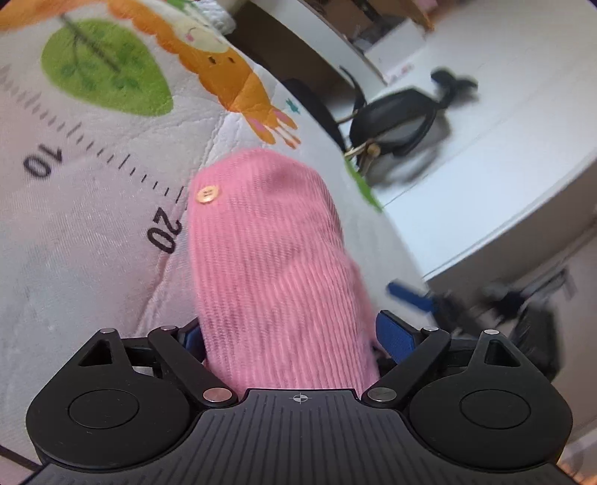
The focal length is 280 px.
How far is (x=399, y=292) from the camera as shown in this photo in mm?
284

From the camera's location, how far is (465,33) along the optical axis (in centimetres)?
102.7

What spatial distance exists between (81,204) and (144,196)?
0.156 ft

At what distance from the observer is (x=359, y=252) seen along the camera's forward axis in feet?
1.215

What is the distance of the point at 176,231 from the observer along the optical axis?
0.563 ft

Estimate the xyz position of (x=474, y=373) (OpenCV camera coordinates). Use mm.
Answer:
(49, 35, 62)

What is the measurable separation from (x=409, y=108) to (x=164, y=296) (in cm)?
117.6

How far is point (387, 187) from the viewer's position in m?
1.150

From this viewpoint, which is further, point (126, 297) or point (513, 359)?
point (126, 297)

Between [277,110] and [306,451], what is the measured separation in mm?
484

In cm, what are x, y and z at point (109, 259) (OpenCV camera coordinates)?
(-10.2, 0.6, 12.6)

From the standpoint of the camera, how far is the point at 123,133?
0.171 m

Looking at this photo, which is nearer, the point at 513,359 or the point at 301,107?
the point at 513,359

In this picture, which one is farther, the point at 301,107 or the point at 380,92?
the point at 380,92

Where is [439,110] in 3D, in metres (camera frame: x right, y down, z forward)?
(0.518, -0.517, 0.867)

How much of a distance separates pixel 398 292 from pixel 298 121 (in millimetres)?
370

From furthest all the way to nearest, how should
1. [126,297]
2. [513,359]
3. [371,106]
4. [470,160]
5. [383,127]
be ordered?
1. [371,106]
2. [383,127]
3. [470,160]
4. [126,297]
5. [513,359]

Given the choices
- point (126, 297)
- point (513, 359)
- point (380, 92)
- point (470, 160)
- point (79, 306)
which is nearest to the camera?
point (513, 359)

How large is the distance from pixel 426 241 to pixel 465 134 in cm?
48.0

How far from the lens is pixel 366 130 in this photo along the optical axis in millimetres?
1159

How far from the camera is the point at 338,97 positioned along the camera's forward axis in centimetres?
165.4

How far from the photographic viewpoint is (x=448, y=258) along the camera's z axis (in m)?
0.839

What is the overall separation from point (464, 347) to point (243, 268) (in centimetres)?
10.2
